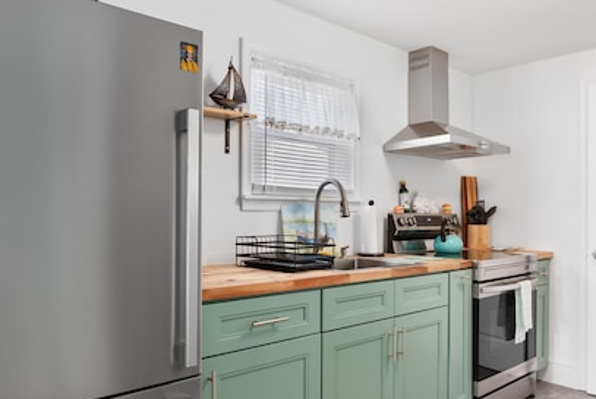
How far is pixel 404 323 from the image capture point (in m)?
2.35

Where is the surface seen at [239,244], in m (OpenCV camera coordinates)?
(-0.29, 0.23, 2.52)

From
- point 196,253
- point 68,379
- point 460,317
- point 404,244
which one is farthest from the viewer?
point 404,244

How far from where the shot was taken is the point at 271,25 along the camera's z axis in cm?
276

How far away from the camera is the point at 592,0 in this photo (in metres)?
2.71

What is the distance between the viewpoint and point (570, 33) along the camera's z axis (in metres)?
3.19

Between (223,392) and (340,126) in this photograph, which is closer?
(223,392)

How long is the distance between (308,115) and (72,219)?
1.79 m

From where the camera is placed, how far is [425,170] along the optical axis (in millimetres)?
3702

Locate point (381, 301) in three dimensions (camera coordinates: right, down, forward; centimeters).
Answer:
(38, 47, 224)

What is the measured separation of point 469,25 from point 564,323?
7.13ft

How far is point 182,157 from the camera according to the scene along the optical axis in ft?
4.79

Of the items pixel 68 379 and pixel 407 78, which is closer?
pixel 68 379

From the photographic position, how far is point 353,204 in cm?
314

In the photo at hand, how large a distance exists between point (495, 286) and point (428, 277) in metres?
0.64

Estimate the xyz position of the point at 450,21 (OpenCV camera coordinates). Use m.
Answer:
(0.91, -1.05, 3.03)

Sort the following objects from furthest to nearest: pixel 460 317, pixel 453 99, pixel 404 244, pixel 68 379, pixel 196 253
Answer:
pixel 453 99 > pixel 404 244 > pixel 460 317 > pixel 196 253 > pixel 68 379

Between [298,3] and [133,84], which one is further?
[298,3]

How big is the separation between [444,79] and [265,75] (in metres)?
1.51

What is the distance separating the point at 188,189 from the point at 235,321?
1.70 feet

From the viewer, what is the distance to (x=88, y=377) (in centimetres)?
126

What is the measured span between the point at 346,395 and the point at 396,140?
1.82 m

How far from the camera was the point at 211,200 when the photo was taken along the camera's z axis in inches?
96.3
